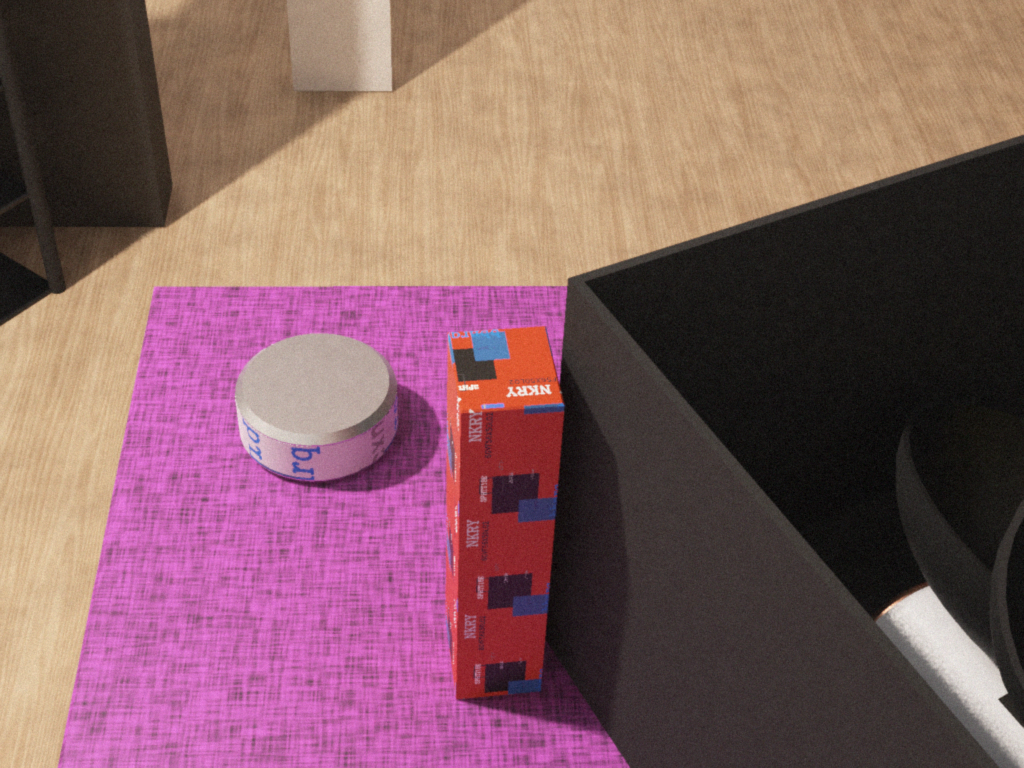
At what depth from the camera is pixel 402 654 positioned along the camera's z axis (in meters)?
0.707

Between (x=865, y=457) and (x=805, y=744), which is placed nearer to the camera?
(x=805, y=744)

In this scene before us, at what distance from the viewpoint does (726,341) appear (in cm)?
63.4

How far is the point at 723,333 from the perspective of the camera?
63.0cm

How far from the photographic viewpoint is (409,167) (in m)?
2.225

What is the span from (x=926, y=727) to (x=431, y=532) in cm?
36.3

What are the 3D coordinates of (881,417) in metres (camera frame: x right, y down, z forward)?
(0.182, 0.016, 0.736)

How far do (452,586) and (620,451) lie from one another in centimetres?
12.8

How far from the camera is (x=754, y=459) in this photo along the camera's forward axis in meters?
0.705

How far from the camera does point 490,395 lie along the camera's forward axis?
56.7 centimetres

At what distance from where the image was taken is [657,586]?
580 mm

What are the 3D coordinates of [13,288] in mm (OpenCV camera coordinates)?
(-662, -127, 1987)

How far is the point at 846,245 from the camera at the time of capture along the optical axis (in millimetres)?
631

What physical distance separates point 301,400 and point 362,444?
0.130 ft

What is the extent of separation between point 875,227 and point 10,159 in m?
1.620

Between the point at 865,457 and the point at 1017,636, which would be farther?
the point at 865,457

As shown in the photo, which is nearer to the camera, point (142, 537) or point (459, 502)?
point (459, 502)
